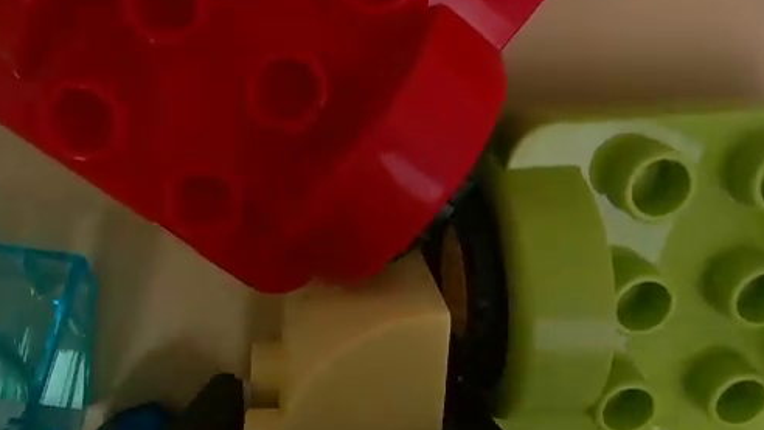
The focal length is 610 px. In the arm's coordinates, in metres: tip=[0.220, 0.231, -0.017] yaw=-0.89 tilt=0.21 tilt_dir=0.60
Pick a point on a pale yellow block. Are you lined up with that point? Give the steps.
Pale yellow block: at (364, 410)
Going straight down, the gripper lands at: (325, 401)
Offset right in the image ≈ 0.004 m
Offset up in the image ≈ 0.012 m
Image right, in the arm's axes = (cos(yaw), sin(yaw)) = (cos(-0.89), sin(-0.89)) = (0.629, -0.777)
Image up, in the arm's axes = (-sin(yaw), cos(yaw)) = (0.777, 0.629)
Move = offset right · image right + offset up · image up = 0.004 · (0.629, -0.777) + 0.012 · (0.777, 0.629) = (0.012, 0.004) m
Target = tip + move = (0.220, 0.231) + (0.012, 0.004) = (0.232, 0.235) m
Length of the move = √(0.012² + 0.004²) = 0.013 m
Lined up (within 0.02 m)? 0.013 < 0.02, so yes
